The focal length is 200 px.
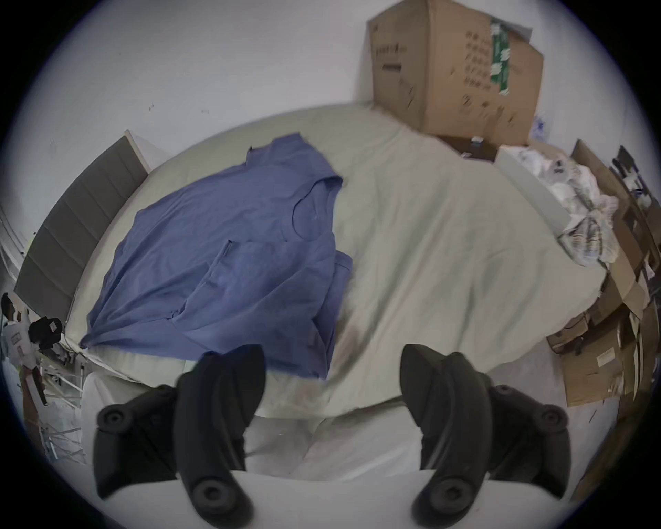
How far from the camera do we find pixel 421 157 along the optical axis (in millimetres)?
391

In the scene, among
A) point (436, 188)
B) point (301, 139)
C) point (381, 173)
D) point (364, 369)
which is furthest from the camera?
point (301, 139)

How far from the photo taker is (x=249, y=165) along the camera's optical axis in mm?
453

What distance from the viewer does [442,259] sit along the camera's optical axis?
233mm

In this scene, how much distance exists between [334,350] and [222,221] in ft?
0.985

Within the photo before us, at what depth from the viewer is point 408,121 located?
0.532 m

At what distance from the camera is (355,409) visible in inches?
6.14

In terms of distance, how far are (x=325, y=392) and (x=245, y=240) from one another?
239mm

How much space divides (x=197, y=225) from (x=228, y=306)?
0.230 metres

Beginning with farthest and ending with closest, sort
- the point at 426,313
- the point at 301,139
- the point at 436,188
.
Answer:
the point at 301,139, the point at 436,188, the point at 426,313

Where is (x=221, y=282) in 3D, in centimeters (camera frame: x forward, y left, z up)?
(24.0, 14.8, -2.4)

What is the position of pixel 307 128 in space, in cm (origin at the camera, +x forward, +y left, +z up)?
(57.5, 7.9, 47.6)

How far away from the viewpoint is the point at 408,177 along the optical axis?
0.343 m

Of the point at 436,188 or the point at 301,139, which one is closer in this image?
the point at 436,188

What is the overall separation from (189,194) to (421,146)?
0.649m

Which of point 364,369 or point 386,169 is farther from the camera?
point 386,169

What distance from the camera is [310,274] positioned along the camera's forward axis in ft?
0.778

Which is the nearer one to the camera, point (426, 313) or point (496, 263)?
point (426, 313)

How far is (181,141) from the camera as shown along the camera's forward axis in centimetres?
80.5

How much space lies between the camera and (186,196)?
426 mm

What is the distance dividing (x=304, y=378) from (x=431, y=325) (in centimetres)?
14.6

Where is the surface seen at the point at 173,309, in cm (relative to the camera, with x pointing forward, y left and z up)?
(23.2, 24.0, -6.7)

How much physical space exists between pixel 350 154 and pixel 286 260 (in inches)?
12.55
